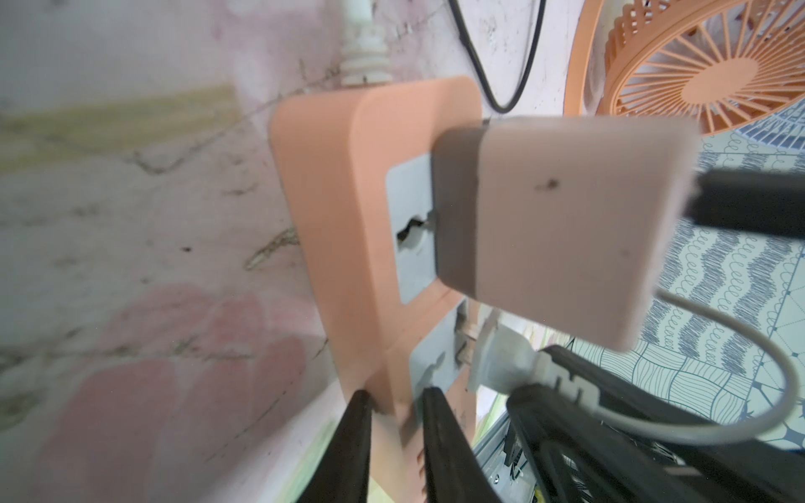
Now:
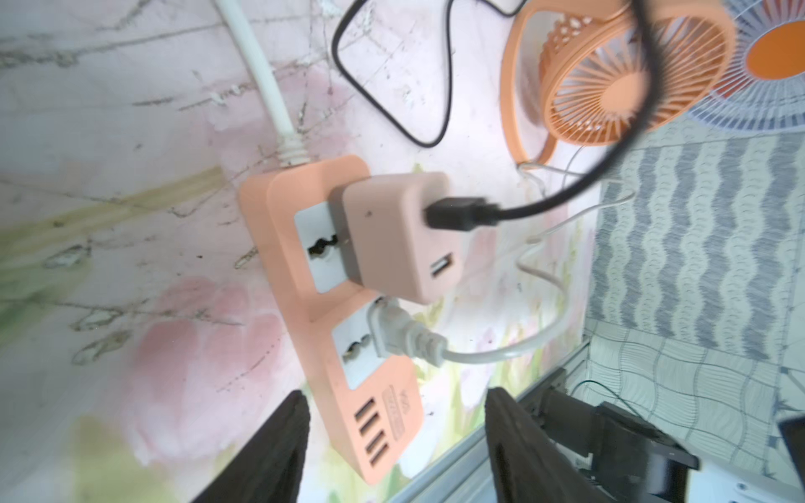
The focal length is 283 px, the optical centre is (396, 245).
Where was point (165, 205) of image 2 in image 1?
[121, 145]
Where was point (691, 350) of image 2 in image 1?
[672, 357]
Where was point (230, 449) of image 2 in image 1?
out of view
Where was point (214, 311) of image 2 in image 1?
[207, 340]
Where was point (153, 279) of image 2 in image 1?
[92, 292]
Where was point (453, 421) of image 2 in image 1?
hidden
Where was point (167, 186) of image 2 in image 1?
[126, 107]
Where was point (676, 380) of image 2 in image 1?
[652, 384]
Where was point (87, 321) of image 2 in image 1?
out of view
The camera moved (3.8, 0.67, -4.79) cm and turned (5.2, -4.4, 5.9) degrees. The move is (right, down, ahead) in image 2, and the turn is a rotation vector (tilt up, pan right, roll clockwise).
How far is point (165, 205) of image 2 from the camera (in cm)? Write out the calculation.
In image 1: (121, 145)
Lens distortion: small
Corrected for the turn = (121, 145) rotated by (-5.2, 4.4, -5.9) degrees = (159, 204)
Parallax in x = 159 - 165 = -6 px, too small to triangulate
Estimated depth ≈ 10.3 cm
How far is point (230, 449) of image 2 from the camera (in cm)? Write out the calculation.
In image 1: out of view, so can't triangulate
Estimated depth ≈ 12.8 cm
